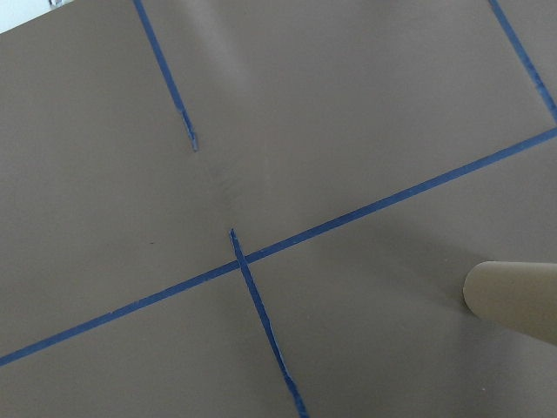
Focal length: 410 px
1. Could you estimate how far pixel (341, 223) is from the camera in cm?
47.0 centimeters
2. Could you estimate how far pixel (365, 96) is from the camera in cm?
48.1 centimeters
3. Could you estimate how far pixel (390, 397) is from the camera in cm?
44.7 centimeters
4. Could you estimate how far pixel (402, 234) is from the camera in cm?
46.2 centimeters
